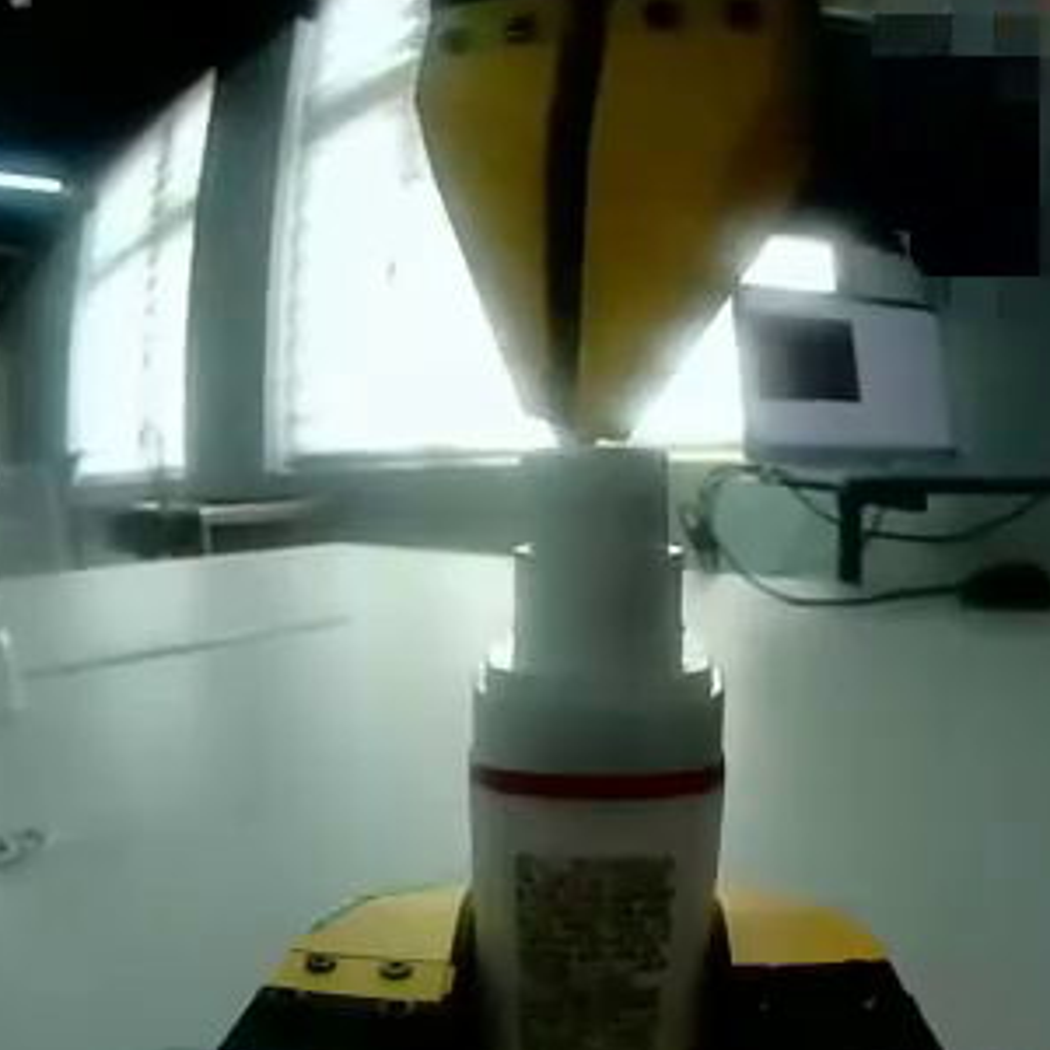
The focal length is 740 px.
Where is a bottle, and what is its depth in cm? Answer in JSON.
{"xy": [593, 705], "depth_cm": 7.4}
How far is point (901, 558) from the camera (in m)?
0.787
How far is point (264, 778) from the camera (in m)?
0.260
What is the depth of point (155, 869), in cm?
18.4
